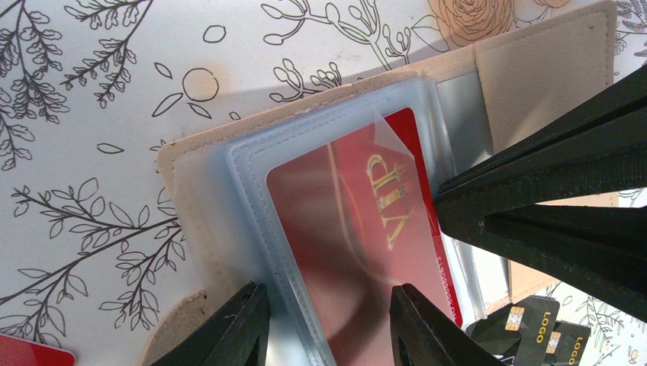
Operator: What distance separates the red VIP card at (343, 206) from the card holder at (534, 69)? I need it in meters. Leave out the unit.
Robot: 0.08
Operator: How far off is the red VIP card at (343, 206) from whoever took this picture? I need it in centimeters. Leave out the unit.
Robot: 10
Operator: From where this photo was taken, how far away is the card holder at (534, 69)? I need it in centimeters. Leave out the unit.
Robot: 11
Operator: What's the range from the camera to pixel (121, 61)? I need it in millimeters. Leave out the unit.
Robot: 80
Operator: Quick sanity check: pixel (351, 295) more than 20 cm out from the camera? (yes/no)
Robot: no
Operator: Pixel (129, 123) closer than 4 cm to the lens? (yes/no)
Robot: no
